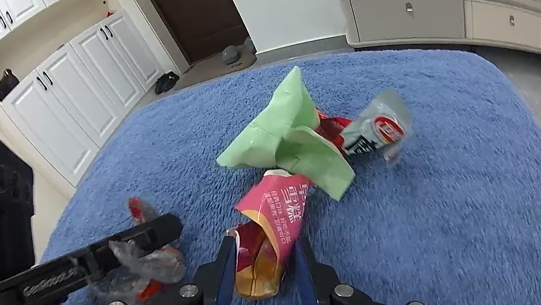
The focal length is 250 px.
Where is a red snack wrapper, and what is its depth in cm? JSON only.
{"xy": [274, 204], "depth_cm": 12.4}
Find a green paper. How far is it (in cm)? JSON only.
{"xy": [281, 137], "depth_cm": 14.1}
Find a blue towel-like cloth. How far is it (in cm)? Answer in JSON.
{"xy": [470, 229], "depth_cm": 9.3}
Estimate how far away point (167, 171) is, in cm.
22.8
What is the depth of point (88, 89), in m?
1.358
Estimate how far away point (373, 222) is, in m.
0.121
